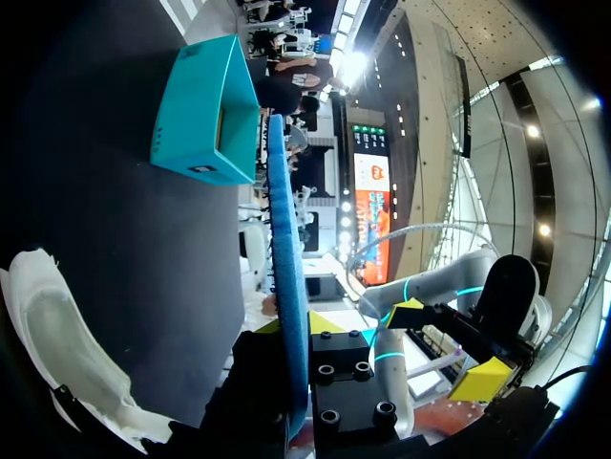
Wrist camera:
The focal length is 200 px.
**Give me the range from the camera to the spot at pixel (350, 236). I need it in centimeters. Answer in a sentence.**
The range from the camera to the spot at pixel (350, 236) is 664.9 centimeters.

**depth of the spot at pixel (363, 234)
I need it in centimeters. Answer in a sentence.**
In camera coordinates, the spot at pixel (363, 234) has a depth of 651.9 centimeters.

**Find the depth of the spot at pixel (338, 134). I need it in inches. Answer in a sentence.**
The distance between the lens and the spot at pixel (338, 134) is 239.6 inches.

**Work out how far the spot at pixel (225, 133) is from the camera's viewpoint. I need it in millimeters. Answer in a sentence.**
Looking through the camera, the spot at pixel (225, 133) is about 611 millimeters away.

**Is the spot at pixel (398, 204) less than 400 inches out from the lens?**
yes

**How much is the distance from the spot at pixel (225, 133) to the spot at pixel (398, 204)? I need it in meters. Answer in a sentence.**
The real-world distance between the spot at pixel (225, 133) and the spot at pixel (398, 204) is approximately 6.334 meters.

